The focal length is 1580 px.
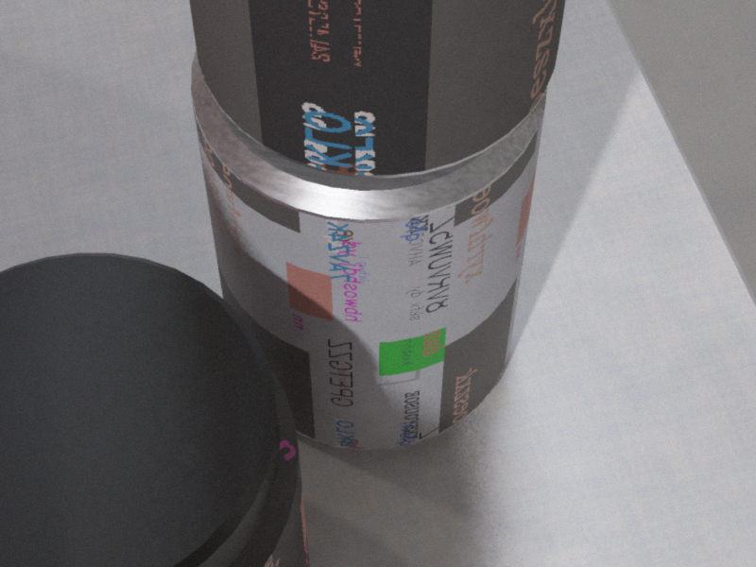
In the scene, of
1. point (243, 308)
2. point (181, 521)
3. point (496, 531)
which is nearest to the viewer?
point (181, 521)

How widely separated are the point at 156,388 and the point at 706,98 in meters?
1.346

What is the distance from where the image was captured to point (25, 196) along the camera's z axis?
0.441 meters

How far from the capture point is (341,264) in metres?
0.323

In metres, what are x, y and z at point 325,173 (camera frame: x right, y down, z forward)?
(-0.010, -0.022, 0.310)

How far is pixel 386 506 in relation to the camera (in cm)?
39.1

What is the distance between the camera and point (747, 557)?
0.384 meters

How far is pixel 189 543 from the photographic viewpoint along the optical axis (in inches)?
11.16

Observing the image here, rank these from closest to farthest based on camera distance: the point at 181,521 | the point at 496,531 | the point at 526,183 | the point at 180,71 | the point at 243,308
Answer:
the point at 181,521, the point at 526,183, the point at 243,308, the point at 496,531, the point at 180,71

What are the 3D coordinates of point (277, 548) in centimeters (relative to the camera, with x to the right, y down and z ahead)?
(-1.9, 5.1, 30.6)

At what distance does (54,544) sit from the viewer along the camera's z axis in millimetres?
283

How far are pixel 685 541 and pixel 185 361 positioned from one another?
0.148 meters

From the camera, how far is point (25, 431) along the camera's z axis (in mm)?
295

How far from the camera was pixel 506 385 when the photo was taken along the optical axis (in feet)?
1.344

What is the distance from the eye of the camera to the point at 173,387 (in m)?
0.300

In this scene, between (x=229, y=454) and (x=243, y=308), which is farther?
(x=243, y=308)

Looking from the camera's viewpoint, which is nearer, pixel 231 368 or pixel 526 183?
pixel 231 368

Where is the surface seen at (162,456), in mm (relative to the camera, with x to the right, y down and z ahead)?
(-40, 32, 293)

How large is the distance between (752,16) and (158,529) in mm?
1452

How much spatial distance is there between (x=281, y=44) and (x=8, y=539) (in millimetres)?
101

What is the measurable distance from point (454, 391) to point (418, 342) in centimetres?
3.3

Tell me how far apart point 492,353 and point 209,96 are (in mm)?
104

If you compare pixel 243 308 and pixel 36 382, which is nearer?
pixel 36 382
